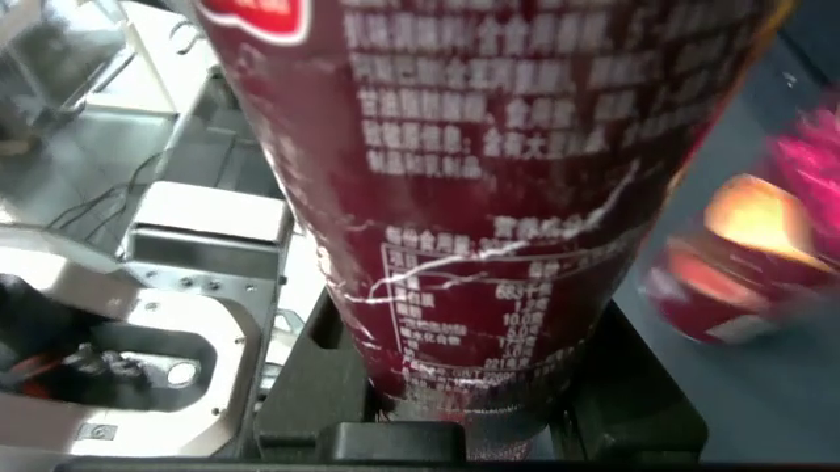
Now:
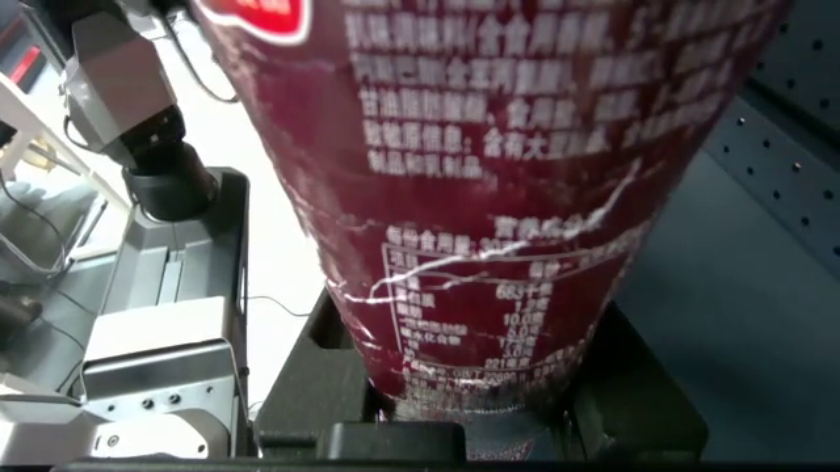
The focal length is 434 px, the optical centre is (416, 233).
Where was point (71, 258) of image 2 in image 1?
[83, 103]
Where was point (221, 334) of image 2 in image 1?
[274, 238]
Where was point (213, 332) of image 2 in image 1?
[267, 233]
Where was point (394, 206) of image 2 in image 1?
on the gripper
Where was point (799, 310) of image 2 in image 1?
out of view
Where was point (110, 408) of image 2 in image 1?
[149, 274]
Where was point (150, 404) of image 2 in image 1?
[189, 283]
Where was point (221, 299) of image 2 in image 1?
[280, 204]
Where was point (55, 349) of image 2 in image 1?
[55, 185]
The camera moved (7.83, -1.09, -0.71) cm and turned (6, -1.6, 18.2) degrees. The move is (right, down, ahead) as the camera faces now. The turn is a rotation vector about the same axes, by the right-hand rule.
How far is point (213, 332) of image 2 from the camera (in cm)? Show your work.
Same point in image 1: (267, 233)
Lens distortion: small
Corrected for the turn = (267, 233) rotated by (-6, 1.6, -18.2) degrees = (293, 323)
Shift in x = 293 - 213 = 80 px
Pixels from centre = 293 - 416 = -123 px
Depth = (focal length * move right - pixels from centre * move ahead) / shift = (434 * 7.83 - (-123) * (-0.71)) / 80 = (3398.22 - 87.33) / 80 = 3310.89 / 80 = 41.4 cm
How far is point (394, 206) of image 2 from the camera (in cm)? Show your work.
Same point in image 1: it moves with the camera, so can't triangulate
Depth by eye ~ 4.8 cm
